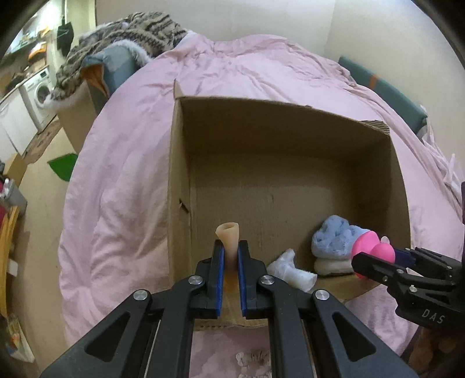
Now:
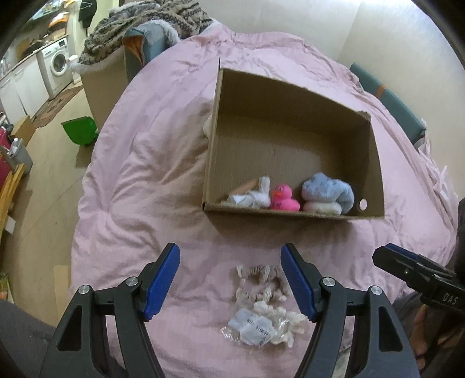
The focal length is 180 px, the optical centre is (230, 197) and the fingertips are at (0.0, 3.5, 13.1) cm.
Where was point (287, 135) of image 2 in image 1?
[287, 169]
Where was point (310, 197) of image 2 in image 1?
[324, 255]
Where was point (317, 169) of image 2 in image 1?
[329, 209]
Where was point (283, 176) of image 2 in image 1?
[287, 229]
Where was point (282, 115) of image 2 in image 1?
[279, 145]
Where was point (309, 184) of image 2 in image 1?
[321, 237]
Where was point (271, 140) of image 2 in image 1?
[266, 180]
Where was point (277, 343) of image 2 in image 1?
out of view
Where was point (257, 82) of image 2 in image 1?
[233, 107]
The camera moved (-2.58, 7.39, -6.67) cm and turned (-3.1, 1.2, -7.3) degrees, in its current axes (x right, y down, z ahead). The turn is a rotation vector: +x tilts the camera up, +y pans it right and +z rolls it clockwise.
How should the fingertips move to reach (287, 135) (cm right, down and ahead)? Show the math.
In image 1: (287, 169)
Lens distortion: too large to triangulate
Depth by eye ~ 30.9 cm
Right of the camera ~ 10.7 cm
Down from the camera ~ -11.6 cm
From the fingertips = (right, down, depth) - fingertips = (10.7, -11.6, 30.9) - (0.0, 3.5, 13.1) = (10.7, -15.1, 17.8) cm
Between the fingers? no
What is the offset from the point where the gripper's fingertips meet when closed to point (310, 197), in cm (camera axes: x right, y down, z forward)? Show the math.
In image 1: (324, 255)
Lens distortion: too large to triangulate
Depth by eye ~ 26.1 cm
Right of the camera ~ 12.6 cm
Down from the camera ~ 0.0 cm
From the fingertips = (right, down, depth) - fingertips = (12.6, 0.0, 26.1) - (0.0, 3.5, 13.1) = (12.6, -3.5, 13.0) cm
Between the fingers? no
